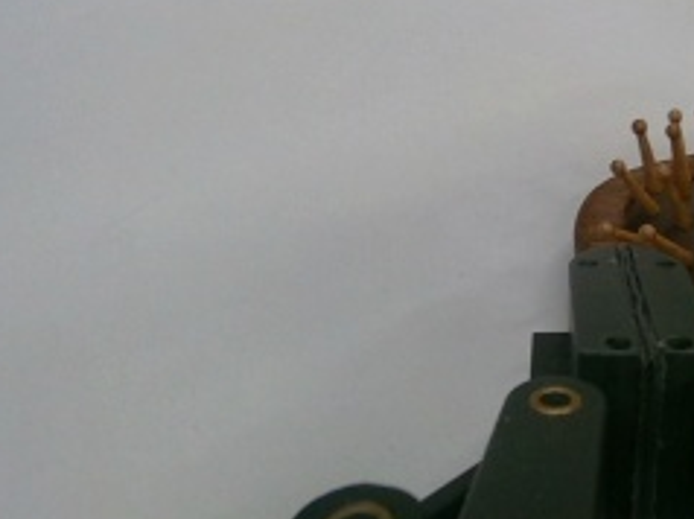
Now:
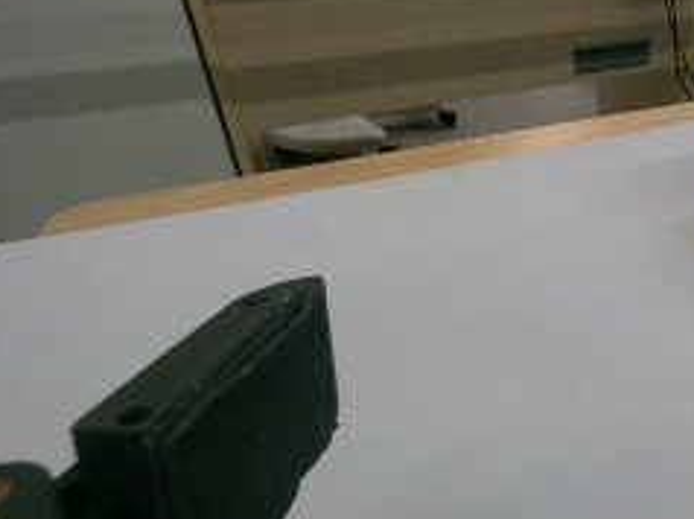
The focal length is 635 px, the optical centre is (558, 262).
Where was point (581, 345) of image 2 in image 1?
[591, 106]
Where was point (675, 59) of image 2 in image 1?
out of view
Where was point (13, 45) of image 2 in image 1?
out of view
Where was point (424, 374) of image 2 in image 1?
[359, 155]
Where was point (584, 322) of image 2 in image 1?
[591, 70]
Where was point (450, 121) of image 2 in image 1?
out of view
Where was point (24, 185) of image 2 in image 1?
out of view
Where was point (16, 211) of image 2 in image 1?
out of view
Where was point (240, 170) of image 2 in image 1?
out of view
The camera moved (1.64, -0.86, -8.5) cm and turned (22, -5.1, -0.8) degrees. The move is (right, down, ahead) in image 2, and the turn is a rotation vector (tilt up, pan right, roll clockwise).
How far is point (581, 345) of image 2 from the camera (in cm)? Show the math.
Same point in image 1: (591, 106)
Lens distortion: small
Corrected for the turn = (591, 106) rotated by (-22, 5.1, 0.8) degrees = (648, 354)
Parallax in x = 648 - 581 = 67 px
Pixels from centre = 648 - 558 = 90 px
Depth = (focal length · move right - pixels from centre · move ahead) / parallax = (635 · 1.64 - 90 · (-8.5)) / 67 = (1041.4 - (-765)) / 67 = 1806.4 / 67 = 27.0 cm
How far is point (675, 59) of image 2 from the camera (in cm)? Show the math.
Same point in image 1: out of view, so can't triangulate
Depth ≈ 167.6 cm
